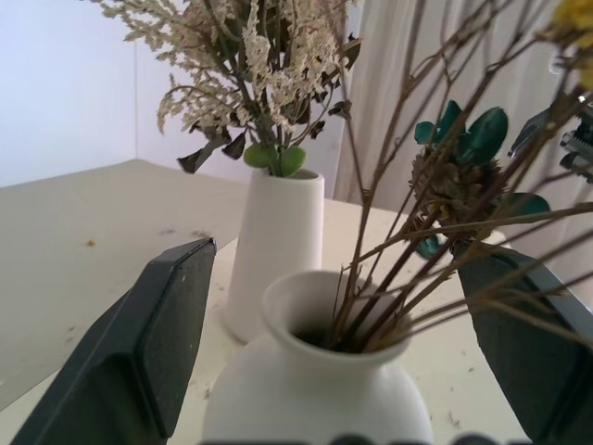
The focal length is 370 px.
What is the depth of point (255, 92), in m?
0.21
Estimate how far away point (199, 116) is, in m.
0.22
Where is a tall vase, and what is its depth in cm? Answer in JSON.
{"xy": [281, 235], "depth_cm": 27.2}
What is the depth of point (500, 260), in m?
0.08
